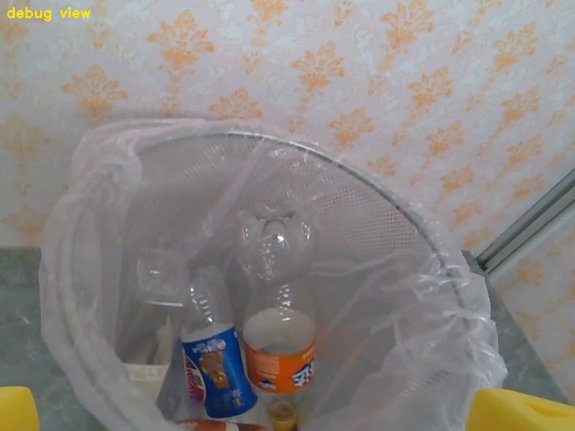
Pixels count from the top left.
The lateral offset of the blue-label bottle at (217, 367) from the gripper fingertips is 31 mm to the left.
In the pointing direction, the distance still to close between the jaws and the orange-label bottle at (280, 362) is 241 mm.
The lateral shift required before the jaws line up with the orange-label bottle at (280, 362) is 27 mm to the right.
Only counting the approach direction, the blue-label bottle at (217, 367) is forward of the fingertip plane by 238 mm.
